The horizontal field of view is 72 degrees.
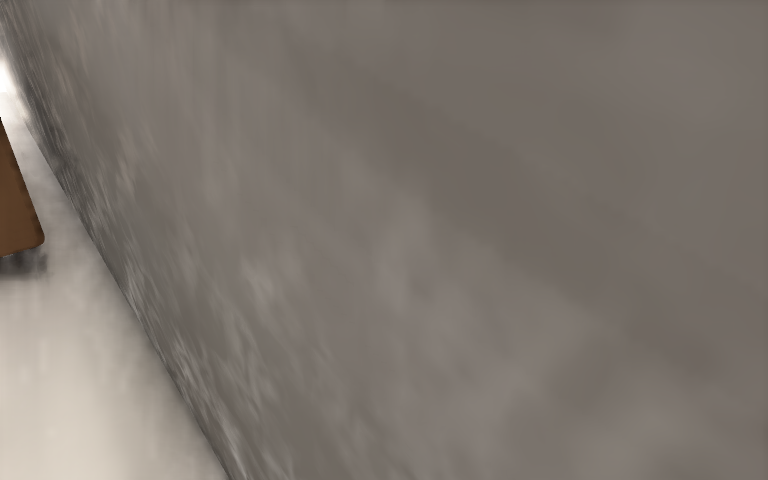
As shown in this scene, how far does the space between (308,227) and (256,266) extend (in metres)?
0.065

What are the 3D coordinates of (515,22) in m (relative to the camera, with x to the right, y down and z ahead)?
(0.023, -0.038, 0.093)

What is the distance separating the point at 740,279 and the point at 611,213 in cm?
2.1

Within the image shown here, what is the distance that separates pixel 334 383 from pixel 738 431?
5.92 inches

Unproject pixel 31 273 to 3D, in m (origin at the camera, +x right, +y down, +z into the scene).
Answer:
(-0.429, 0.041, 0.645)

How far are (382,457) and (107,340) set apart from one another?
19.30 inches

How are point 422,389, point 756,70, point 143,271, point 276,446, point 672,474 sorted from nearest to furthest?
point 756,70 < point 672,474 < point 422,389 < point 276,446 < point 143,271

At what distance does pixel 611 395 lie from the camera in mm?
104

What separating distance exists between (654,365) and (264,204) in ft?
0.498

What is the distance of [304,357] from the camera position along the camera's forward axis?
22.9 centimetres

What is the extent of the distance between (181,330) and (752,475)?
16.02 inches

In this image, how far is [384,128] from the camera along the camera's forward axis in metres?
0.132

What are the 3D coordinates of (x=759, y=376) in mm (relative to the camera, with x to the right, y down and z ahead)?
(57, 21, 80)

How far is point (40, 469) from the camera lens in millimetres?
470

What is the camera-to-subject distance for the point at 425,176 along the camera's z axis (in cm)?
12.6

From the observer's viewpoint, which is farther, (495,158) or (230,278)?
(230,278)

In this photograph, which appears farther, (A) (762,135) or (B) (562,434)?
(B) (562,434)

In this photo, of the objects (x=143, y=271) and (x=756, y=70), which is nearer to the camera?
(x=756, y=70)

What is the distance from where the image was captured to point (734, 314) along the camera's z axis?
0.080m

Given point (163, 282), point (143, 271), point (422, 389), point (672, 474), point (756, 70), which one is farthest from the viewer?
point (143, 271)

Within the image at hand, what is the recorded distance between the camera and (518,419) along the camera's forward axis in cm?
12.9

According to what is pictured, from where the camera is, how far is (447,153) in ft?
0.384

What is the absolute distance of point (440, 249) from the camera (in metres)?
0.130
